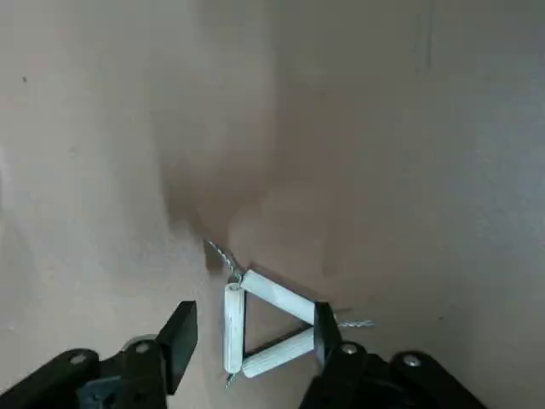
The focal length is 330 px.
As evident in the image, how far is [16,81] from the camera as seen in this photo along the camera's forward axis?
0.486ft

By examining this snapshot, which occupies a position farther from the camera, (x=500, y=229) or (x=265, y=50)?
(x=500, y=229)

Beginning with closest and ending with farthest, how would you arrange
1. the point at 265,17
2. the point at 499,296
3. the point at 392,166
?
the point at 265,17 < the point at 392,166 < the point at 499,296

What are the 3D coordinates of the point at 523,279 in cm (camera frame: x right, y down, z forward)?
(14.2, 4.0, 18.6)

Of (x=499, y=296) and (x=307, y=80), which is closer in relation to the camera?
(x=307, y=80)

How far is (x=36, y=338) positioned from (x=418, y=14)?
0.869 ft

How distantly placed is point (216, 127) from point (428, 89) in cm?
10.0

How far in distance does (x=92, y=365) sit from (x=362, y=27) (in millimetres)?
164

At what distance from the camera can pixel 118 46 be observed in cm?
14.4

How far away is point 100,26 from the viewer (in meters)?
0.14

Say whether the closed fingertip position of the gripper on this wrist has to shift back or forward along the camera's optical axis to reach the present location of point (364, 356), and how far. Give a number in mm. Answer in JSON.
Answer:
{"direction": "back", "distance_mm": 55}

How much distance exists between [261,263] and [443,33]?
0.456 feet

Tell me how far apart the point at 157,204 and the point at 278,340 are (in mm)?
106

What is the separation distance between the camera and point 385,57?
14.7 cm

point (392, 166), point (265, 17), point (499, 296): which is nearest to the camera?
point (265, 17)

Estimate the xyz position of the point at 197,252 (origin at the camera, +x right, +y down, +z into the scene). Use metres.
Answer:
(-0.041, 0.023, 0.177)

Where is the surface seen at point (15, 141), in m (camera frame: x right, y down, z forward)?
(-0.124, -0.033, 0.157)

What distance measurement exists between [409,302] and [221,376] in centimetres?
12.3

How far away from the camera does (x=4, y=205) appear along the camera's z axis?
0.17 m

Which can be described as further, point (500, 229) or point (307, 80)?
point (500, 229)

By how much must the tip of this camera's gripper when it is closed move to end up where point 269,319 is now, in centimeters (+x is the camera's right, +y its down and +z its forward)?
(0.6, 1.3, 3.6)

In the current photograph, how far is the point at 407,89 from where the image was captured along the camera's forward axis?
0.15 metres

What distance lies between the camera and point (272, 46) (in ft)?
0.48

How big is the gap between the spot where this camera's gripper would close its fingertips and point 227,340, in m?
0.05

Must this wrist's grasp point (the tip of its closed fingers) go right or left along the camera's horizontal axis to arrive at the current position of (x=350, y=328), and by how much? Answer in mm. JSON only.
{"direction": "right", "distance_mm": 53}

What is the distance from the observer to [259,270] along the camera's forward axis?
0.596ft

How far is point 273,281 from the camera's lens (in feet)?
0.60
